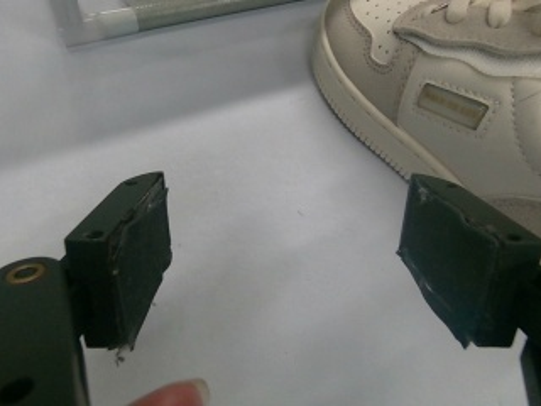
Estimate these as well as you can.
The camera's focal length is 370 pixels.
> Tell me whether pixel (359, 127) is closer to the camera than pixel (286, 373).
no
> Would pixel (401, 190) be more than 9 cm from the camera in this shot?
yes
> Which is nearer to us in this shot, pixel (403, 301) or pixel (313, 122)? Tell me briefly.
Pixel (403, 301).
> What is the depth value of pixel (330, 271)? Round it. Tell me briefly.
Looks like 14 cm.
